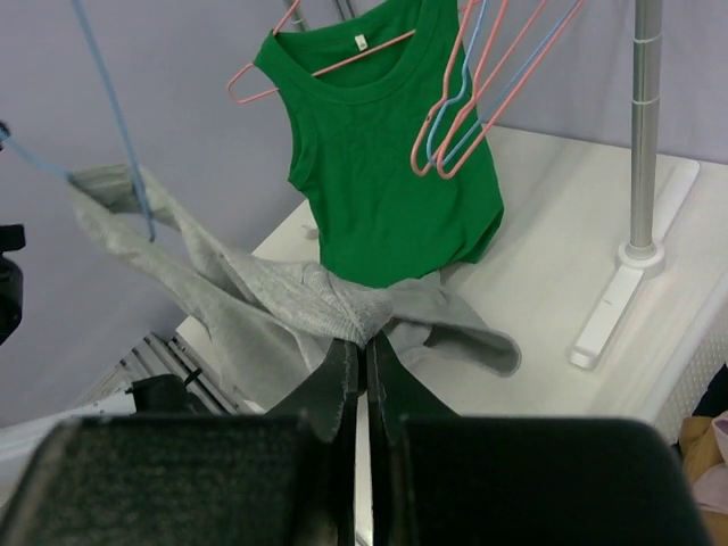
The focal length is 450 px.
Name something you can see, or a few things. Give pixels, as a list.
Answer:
- blue hanger [120,125]

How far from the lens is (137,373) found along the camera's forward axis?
82.7cm

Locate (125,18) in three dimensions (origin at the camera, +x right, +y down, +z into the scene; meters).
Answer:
(-0.363, -0.387, 0.657)

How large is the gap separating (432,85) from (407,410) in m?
0.612

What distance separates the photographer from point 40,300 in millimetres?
724

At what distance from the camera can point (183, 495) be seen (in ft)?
0.100

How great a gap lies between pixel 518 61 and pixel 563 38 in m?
0.092

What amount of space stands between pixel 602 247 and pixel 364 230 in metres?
0.358

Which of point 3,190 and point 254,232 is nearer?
point 3,190

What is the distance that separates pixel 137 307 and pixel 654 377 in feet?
2.771

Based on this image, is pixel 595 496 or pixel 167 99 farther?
pixel 167 99

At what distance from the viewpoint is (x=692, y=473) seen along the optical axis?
0.390 meters

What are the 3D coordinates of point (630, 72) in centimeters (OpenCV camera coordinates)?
(38.3, -30.1, 64.3)

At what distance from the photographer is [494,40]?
2.451 ft

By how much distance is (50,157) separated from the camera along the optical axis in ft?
2.159

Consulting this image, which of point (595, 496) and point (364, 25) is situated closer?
point (595, 496)

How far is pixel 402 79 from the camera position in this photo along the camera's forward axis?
60.9 centimetres

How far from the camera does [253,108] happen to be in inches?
33.65
